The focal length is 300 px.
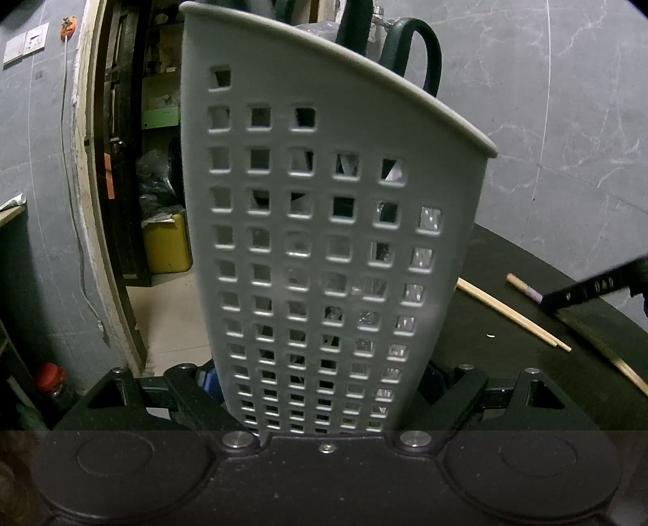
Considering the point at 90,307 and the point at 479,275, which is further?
the point at 90,307

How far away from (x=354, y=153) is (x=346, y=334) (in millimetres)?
49

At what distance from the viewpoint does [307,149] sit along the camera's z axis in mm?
63

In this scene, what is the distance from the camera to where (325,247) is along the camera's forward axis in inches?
2.87

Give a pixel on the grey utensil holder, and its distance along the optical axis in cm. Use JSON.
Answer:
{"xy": [324, 251], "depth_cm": 7.3}

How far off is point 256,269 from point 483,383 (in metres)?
0.076

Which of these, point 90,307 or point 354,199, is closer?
point 354,199

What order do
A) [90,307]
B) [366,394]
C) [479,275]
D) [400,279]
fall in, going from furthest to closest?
[90,307], [479,275], [366,394], [400,279]

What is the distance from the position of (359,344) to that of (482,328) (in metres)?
0.190

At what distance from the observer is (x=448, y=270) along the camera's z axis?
7.3 centimetres

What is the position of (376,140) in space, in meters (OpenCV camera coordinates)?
(0.011, -0.030, 0.060)

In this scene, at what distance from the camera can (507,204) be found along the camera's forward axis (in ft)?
1.501

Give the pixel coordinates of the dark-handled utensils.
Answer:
(404, 51)

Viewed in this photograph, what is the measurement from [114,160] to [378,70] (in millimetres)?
1695

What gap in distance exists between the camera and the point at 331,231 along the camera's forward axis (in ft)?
0.233

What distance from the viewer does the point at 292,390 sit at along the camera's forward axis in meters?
0.098

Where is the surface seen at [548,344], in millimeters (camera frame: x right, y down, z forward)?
(198, 59, 214)

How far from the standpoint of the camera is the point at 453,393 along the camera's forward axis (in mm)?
78

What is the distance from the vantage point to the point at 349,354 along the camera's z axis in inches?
3.48
